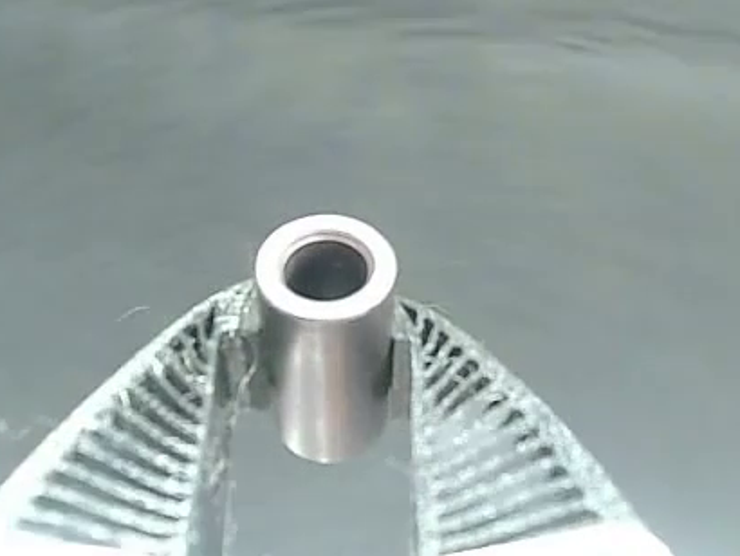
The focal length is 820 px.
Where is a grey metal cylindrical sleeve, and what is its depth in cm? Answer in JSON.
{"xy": [325, 343], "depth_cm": 11.0}
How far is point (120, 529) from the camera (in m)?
0.083
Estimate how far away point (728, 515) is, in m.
0.322
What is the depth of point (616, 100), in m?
0.333
